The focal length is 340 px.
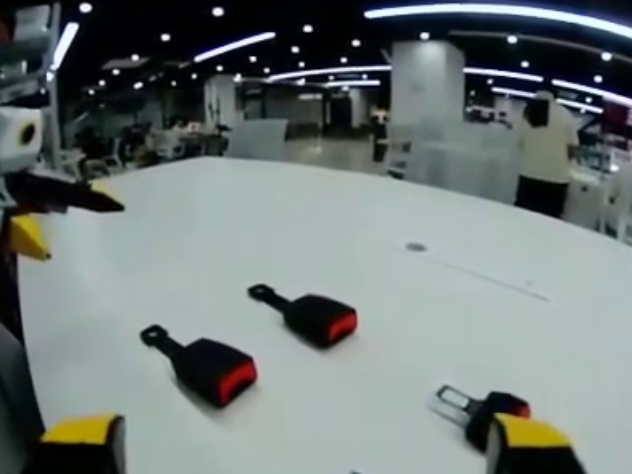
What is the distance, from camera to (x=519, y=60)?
4694 millimetres

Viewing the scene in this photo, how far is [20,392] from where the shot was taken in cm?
22.6

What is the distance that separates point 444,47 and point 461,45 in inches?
27.46

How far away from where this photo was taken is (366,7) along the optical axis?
4.001 m

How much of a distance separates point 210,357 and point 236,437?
3.02 inches

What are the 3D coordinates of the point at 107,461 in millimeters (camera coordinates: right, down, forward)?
(-39, 42, 45)

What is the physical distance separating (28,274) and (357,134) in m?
5.932

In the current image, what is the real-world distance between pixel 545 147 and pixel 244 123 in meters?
2.058

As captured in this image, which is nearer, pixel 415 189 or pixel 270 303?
pixel 270 303

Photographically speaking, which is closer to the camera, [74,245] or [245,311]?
[245,311]

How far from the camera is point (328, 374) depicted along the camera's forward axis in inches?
11.69

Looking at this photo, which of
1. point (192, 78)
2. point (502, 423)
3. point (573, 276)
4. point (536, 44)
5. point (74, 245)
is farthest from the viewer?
point (192, 78)

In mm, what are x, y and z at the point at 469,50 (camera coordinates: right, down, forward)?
(2768, -3361, 4946)

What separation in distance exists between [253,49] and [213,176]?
5746 millimetres

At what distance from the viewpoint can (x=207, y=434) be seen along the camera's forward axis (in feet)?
0.735

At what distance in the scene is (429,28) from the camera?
452.4 centimetres

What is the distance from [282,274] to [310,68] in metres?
6.472

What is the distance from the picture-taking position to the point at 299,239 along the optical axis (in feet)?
2.053

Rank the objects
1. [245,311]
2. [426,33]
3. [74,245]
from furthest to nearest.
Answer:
1. [426,33]
2. [74,245]
3. [245,311]

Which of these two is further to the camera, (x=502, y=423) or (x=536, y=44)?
(x=536, y=44)

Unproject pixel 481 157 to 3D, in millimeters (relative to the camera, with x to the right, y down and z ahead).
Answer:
(649, -324, 1199)

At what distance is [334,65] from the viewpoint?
19.530 feet

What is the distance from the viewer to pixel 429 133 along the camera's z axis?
4.529 feet
